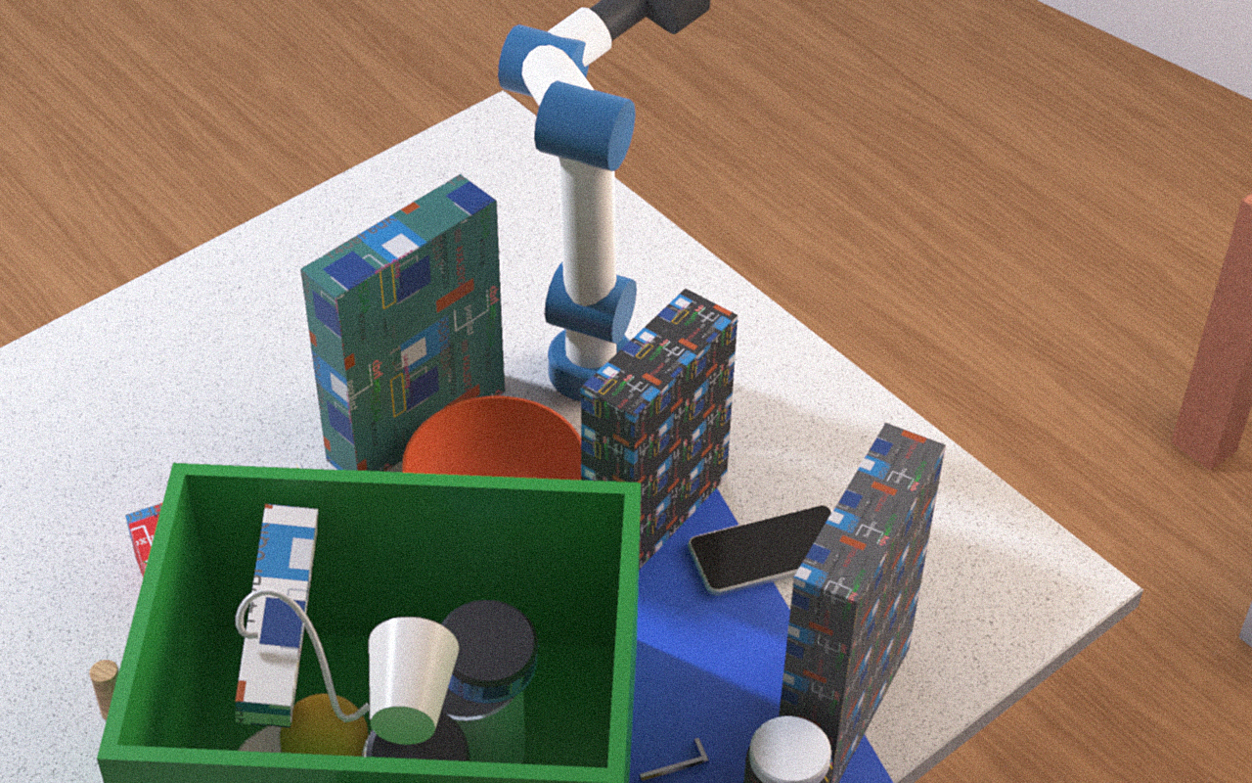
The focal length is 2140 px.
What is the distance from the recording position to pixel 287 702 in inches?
67.29

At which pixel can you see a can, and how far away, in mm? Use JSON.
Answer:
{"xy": [491, 651], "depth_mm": 1784}

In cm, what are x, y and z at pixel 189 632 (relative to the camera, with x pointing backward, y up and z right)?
(-186.4, -21.0, -38.0)

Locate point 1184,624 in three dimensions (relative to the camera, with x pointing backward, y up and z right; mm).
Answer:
(-3080, -335, 803)

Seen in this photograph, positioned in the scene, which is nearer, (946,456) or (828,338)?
(946,456)

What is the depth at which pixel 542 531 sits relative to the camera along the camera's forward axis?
185.4 cm

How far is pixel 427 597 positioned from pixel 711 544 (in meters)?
0.289

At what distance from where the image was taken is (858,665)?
69.21 inches

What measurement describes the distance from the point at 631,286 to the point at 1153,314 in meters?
1.635

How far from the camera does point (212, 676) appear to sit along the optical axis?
1943 mm

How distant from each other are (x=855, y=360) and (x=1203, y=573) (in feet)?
2.113

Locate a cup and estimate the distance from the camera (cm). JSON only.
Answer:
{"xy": [409, 677], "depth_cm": 169.0}

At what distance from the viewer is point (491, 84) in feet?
12.831

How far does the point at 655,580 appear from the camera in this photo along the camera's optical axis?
6.654 ft

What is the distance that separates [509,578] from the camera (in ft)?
6.247

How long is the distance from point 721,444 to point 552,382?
22.0 centimetres

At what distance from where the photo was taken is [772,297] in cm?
353.6

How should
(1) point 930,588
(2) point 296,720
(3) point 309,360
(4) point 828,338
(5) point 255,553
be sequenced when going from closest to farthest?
(2) point 296,720, (5) point 255,553, (1) point 930,588, (3) point 309,360, (4) point 828,338

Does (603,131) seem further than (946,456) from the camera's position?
No
